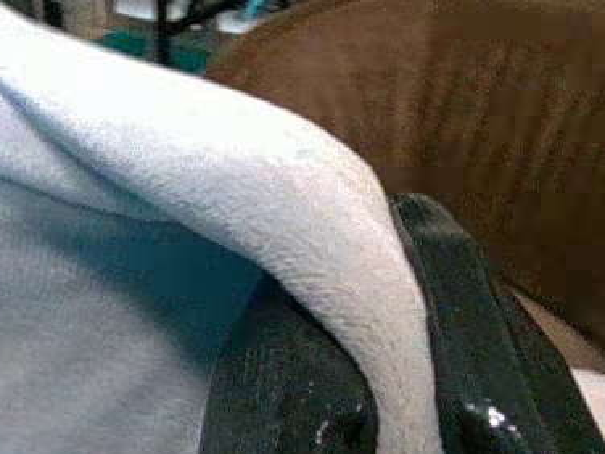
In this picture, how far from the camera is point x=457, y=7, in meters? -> Roughly 0.848 m
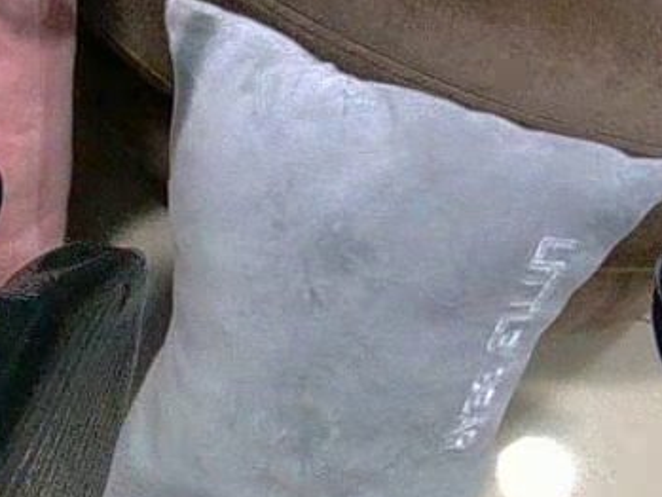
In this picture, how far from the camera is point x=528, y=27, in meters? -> Roughly 0.400 m
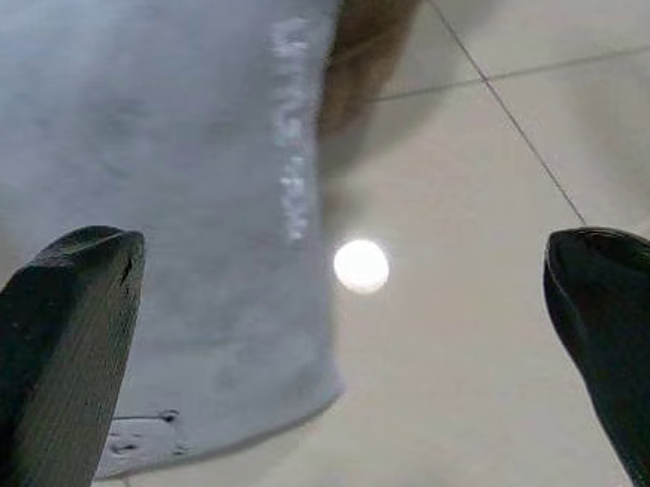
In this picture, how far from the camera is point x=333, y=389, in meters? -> Roughly 0.557 m
